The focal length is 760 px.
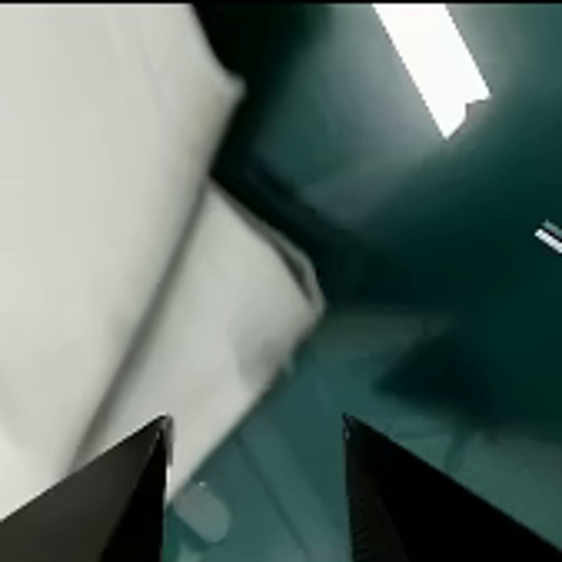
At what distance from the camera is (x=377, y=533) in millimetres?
144

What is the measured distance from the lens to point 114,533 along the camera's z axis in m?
0.110

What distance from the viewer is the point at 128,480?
127mm

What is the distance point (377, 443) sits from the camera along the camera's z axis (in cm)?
15.2
